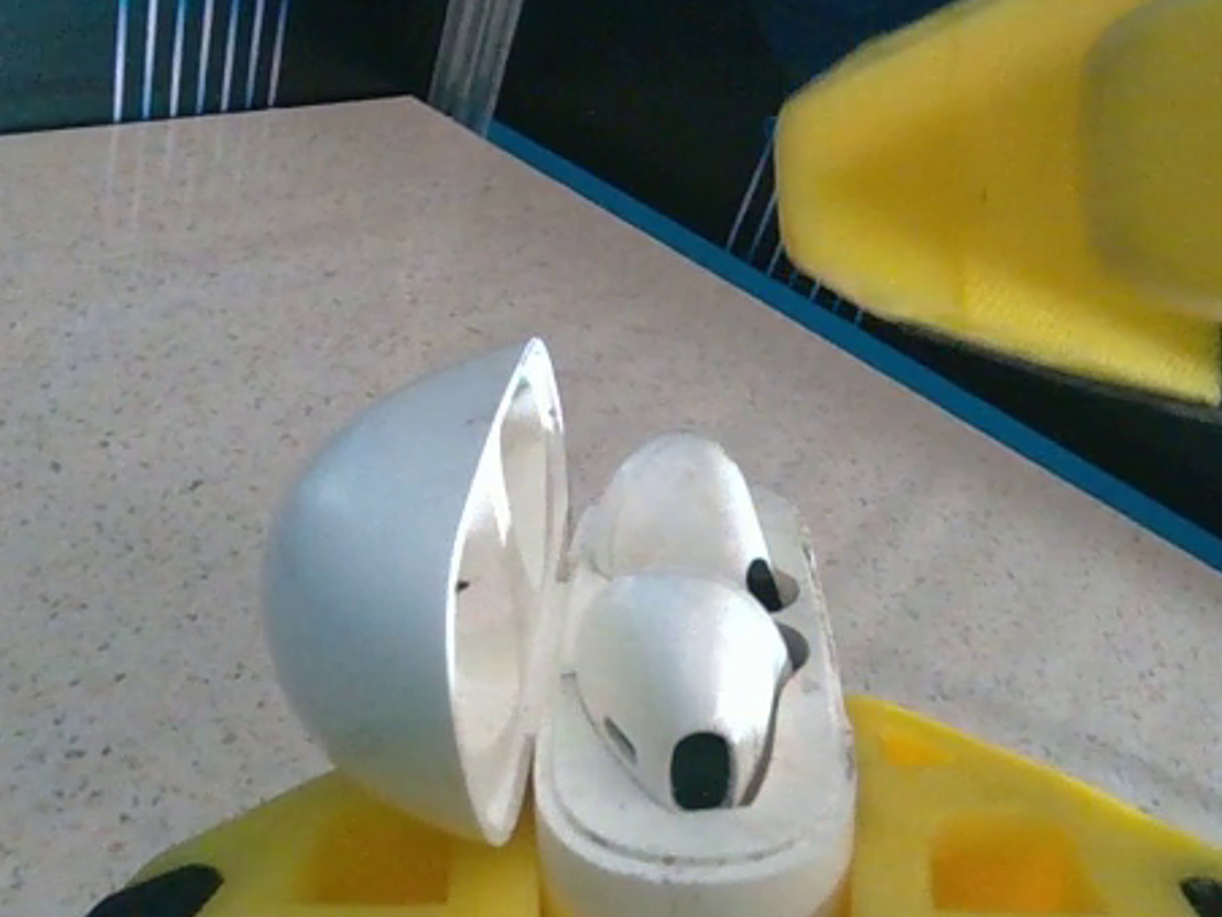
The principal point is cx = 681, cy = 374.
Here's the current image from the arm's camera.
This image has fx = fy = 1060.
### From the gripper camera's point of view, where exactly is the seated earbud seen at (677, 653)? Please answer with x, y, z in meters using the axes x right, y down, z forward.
(0.000, 0.017, 0.062)

